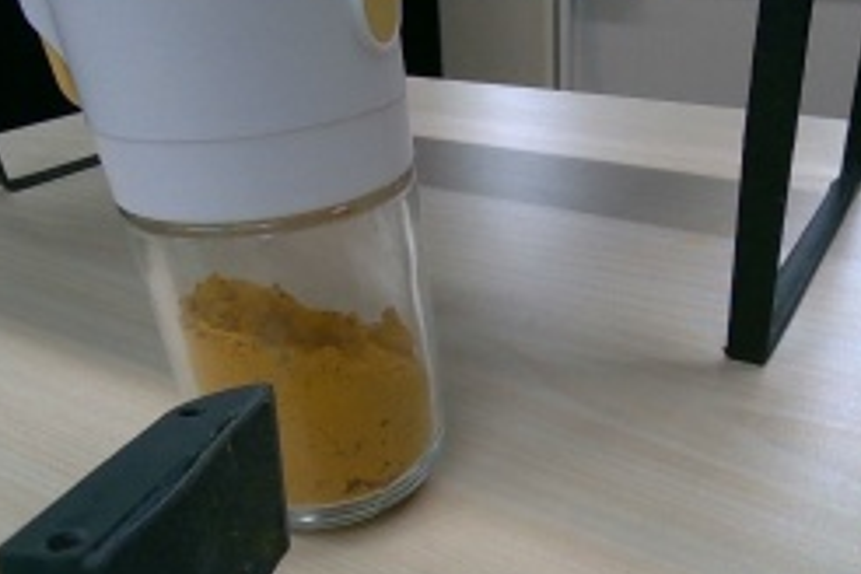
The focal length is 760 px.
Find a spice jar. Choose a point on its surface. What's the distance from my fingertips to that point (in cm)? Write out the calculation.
Where the fingertips would meet: pixel (591, 425), depth ≈ 11.2 cm
Spice jar: pixel (271, 246), depth ≈ 16.1 cm
Forward = object depth − fingertip depth = 16.1 − 11.2 = 4.9 cm
Right of the fingertips ≈ -6.4 cm
Down from the fingertips ≈ -3.4 cm
Distance = √(forward² + right² + down²) = √(4.9² + (-6.4)² + (-3.4)²) = 8.7 cm
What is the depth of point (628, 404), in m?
0.247
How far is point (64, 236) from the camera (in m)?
0.373
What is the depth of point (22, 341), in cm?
28.6
